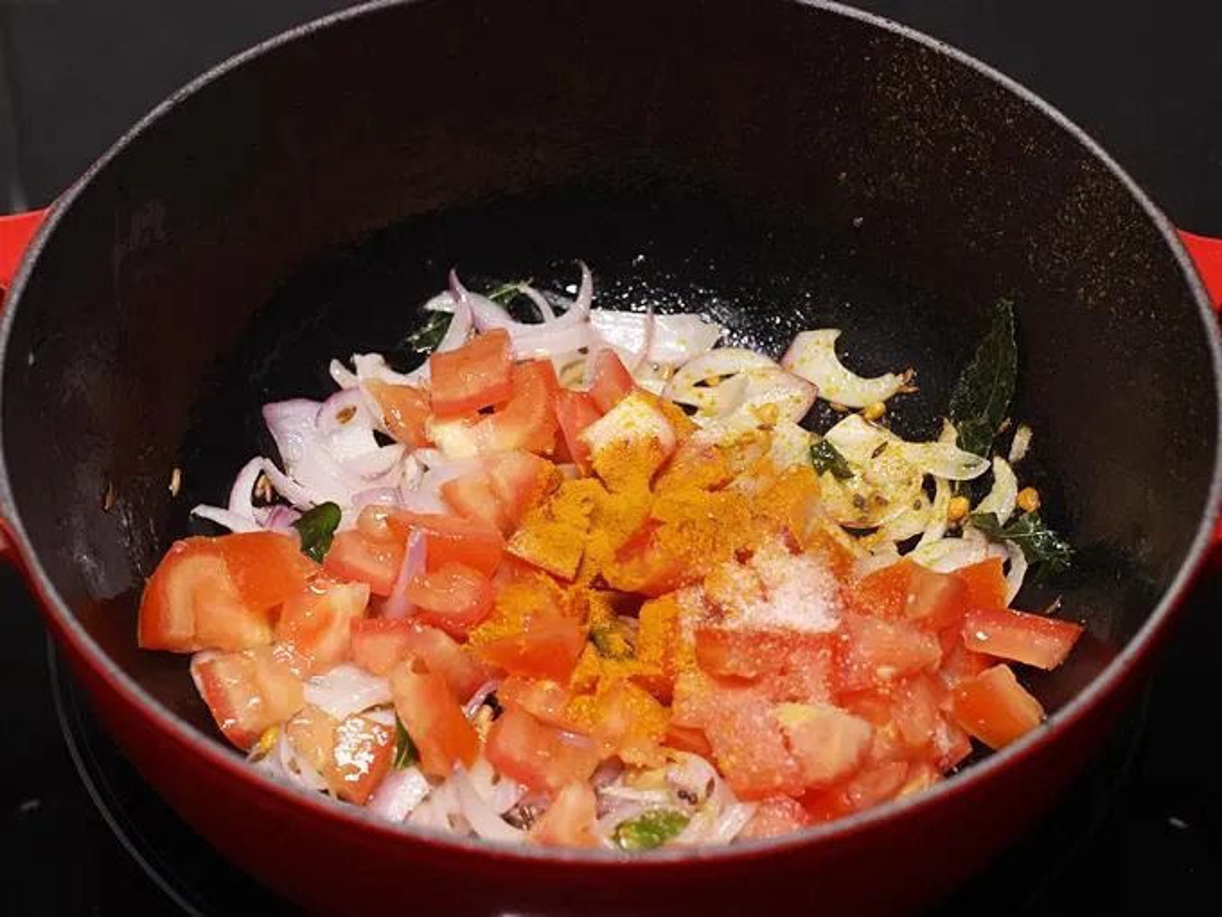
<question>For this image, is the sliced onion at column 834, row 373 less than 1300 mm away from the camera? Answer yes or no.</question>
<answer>Yes.</answer>
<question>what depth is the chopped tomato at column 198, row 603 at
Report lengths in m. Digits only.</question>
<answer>0.457</answer>
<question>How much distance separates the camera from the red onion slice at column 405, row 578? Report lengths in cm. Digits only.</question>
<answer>46.7</answer>
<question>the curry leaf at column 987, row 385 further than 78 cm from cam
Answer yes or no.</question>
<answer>No.</answer>
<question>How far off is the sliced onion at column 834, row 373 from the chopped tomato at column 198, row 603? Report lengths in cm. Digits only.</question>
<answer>15.7</answer>
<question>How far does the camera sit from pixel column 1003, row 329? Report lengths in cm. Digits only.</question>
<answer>50.2</answer>
